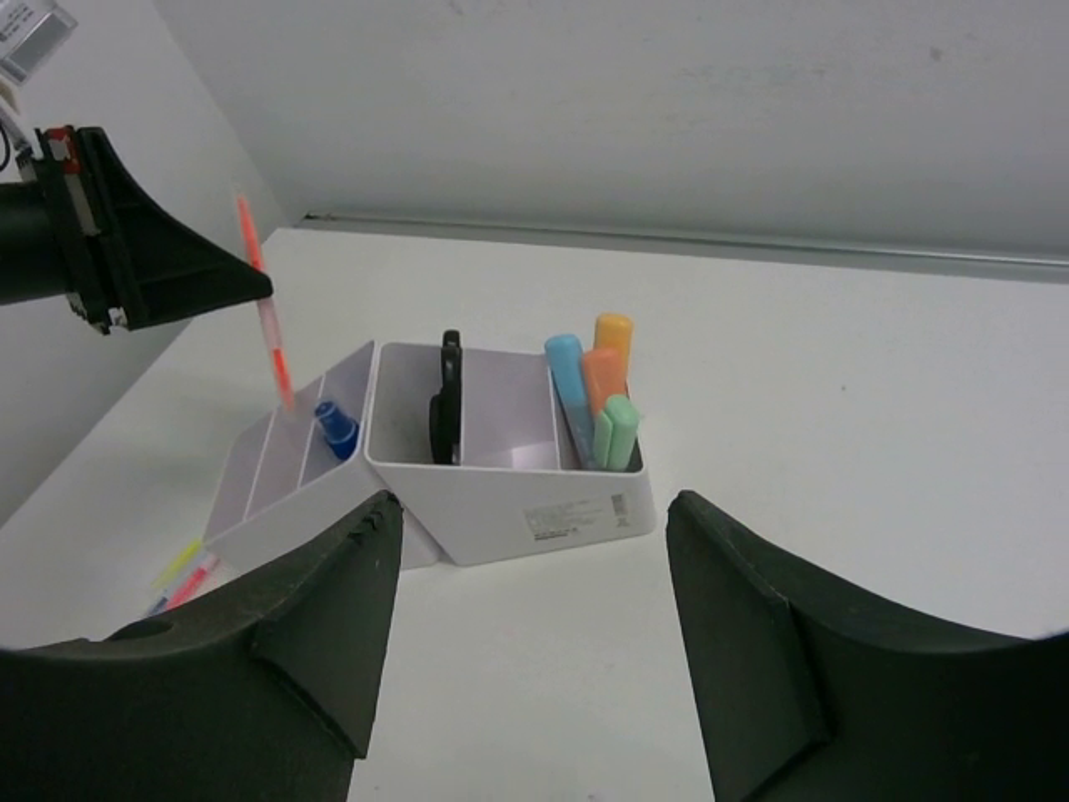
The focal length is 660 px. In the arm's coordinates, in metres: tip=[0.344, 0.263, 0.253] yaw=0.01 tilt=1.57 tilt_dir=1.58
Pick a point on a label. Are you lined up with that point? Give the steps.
Label: pixel (573, 518)
Where the gripper would land if lowered straight down: (664, 776)
Gap right in the image ~ -0.035 m
Gap up in the image ~ 0.137 m
Image right, in the arm's axes = (cos(yaw), sin(yaw)) = (cos(0.01), sin(0.01)) = (1.000, 0.010)
Image up, in the arm's axes = (-sin(yaw), cos(yaw)) = (-0.010, 1.000)
Move = gap right * image right + gap up * image up = -0.035 * (1.000, 0.010) + 0.137 * (-0.010, 1.000) = (-0.036, 0.137) m
New position = tip + move = (0.344, 0.263) + (-0.036, 0.137) = (0.308, 0.400) m
Distance to move = sqrt((-0.036)**2 + 0.137**2) = 0.142 m
Lined up (within 0.02 m)? 0.142 >= 0.02, so no
